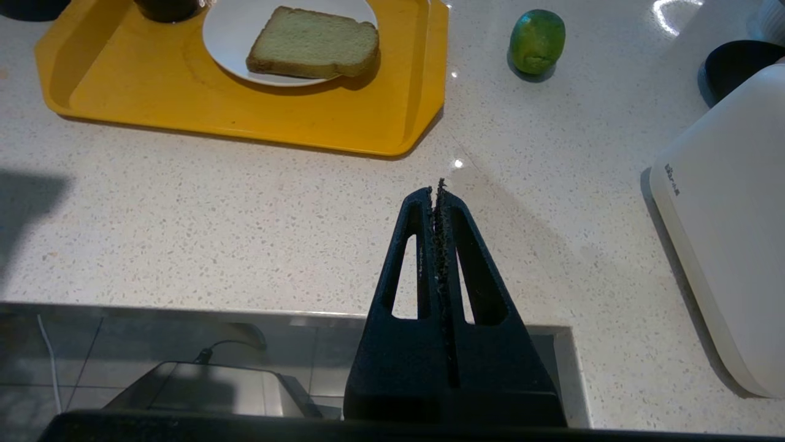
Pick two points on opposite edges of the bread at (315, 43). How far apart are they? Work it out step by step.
Actual size ≈ 13.7 cm
Edge pixels: (256, 38), (377, 49)
Size in pixels = √((377 - 256)² + (49 - 38)²) = 121 px
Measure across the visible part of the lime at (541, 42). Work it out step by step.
Actual size ≈ 6.2 cm
Edge pixels: (511, 35), (563, 48)
Size in pixels = √((563 - 511)² + (48 - 35)²) = 54 px
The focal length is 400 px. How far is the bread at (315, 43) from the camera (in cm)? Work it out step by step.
Distance = focal length × actual size / size in pixels = 400 × 13.7 / 121 = 45.3 cm
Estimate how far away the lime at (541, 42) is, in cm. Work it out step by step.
Distance = focal length × actual size / size in pixels = 400 × 6.2 / 54 = 45.9 cm
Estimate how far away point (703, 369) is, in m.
0.34
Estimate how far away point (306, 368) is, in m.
1.09
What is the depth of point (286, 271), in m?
0.34
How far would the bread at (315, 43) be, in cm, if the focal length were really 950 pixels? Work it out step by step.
Distance = focal length × actual size / size in pixels = 950 × 13.7 / 121 = 107.6 cm
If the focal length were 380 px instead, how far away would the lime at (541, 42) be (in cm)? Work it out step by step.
Distance = focal length × actual size / size in pixels = 380 × 6.2 / 54 = 43.6 cm
